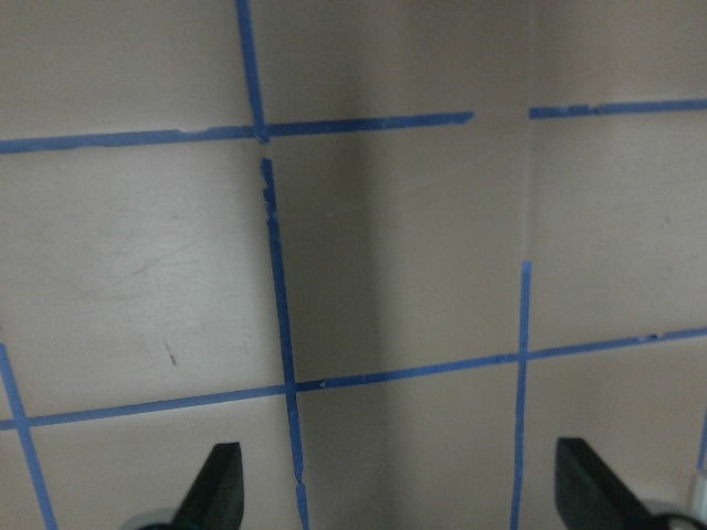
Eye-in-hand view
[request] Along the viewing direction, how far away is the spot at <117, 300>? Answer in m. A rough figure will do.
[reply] 0.46m.
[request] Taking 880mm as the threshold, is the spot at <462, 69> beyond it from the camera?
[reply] No.
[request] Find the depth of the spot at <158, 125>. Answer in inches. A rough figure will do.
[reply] 17in.
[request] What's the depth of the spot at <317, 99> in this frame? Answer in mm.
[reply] 433mm.
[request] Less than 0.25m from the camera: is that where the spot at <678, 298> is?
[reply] No.
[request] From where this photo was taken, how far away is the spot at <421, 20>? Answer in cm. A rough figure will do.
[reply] 43cm.
